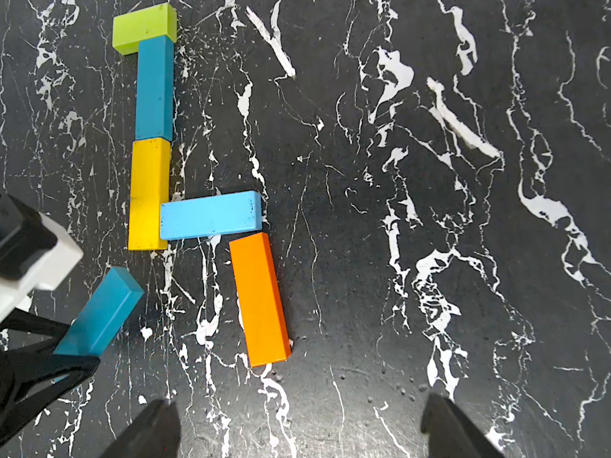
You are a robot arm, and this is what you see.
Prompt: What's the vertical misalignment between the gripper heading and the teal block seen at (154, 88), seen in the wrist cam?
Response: Up: 3.6 centimeters.

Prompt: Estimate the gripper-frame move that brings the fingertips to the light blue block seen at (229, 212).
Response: Left: 6.1 centimeters / down: 4.0 centimeters / forward: 19.1 centimeters.

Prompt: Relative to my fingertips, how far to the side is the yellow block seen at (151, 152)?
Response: Left: 13.5 centimeters.

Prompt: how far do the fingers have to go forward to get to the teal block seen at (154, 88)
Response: 26.7 centimeters.

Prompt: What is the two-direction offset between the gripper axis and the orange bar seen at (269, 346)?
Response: Left: 2.7 centimeters / down: 11.2 centimeters.

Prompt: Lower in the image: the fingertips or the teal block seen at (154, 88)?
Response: The fingertips.

